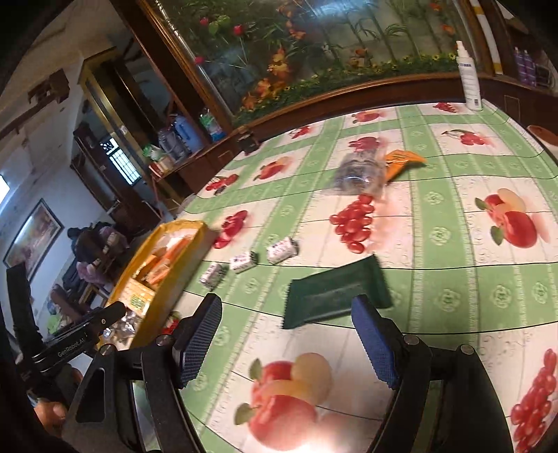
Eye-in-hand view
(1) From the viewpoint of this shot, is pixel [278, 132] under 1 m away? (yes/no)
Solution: No.
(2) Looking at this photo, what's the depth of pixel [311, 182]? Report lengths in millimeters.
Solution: 338 mm.
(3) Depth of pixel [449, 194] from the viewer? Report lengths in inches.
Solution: 7.5 in.
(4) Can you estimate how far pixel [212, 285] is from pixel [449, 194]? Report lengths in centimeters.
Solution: 31.3 cm.
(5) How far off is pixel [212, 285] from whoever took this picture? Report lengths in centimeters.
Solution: 26.5 cm.
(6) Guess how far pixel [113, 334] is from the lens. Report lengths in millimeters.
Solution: 269 mm.
